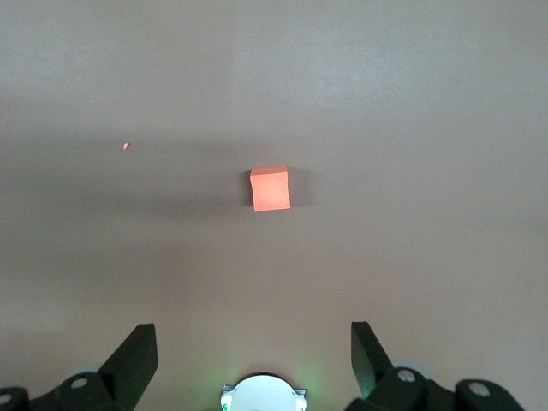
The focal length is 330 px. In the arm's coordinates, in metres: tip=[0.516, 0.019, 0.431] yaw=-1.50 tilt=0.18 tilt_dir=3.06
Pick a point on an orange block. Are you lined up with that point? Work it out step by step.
Orange block: at (269, 180)
Where the gripper would land: (273, 173)
Offset right in the image: about -0.007 m
Offset up in the image: about -0.011 m
Image right, in the arm's axes = (cos(yaw), sin(yaw)) = (cos(-1.50), sin(-1.50)) = (0.071, -0.997)
Image up, in the arm's axes = (-sin(yaw), cos(yaw)) = (0.997, 0.071)
Move = offset right * image right + offset up * image up = -0.007 * (0.071, -0.997) + (-0.011) * (0.997, 0.071) = (-0.011, 0.006) m
Target = tip + move = (0.516, 0.019) + (-0.011, 0.006) = (0.505, 0.025) m
Distance to move = sqrt((-0.011)^2 + 0.006^2) = 0.013 m
Lined up (within 0.02 m)? 0.013 < 0.02, so yes
